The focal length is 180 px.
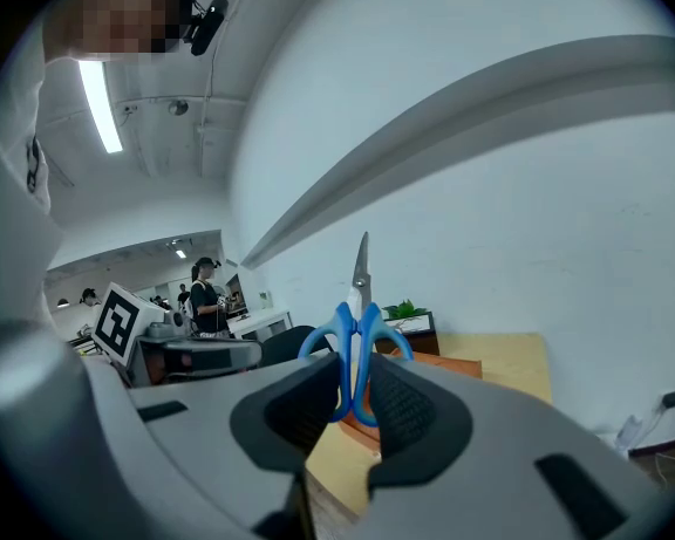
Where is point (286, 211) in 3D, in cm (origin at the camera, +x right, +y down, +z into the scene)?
(-32.4, -36.6, 107.0)

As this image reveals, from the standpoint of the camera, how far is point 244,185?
1811mm

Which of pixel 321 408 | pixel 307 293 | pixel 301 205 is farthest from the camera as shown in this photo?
pixel 307 293

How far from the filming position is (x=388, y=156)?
63.5cm

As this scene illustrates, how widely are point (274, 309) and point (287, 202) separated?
4.776 feet

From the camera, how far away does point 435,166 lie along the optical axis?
1.674ft

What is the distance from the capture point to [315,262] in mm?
1249

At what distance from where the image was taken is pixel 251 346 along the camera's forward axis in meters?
0.180

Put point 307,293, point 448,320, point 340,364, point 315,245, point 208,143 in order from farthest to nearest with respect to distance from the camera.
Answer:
point 208,143 → point 307,293 → point 315,245 → point 448,320 → point 340,364

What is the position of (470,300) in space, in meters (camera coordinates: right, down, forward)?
(0.469, 0.111, 0.523)

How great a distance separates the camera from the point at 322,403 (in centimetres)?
8.5

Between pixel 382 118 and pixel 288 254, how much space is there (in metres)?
1.302

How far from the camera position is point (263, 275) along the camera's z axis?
7.916 feet

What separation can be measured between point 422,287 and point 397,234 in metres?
0.241

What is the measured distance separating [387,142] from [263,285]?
2.451m

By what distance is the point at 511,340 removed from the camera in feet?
1.300

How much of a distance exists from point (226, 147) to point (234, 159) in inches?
17.16

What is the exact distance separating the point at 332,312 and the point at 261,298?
1472mm

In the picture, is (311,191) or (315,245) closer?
(311,191)

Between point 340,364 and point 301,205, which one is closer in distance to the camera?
point 340,364

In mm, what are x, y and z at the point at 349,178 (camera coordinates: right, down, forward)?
(54, -447, 804)

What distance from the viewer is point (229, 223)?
2.883m

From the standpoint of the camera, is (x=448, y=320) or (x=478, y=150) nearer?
(x=478, y=150)
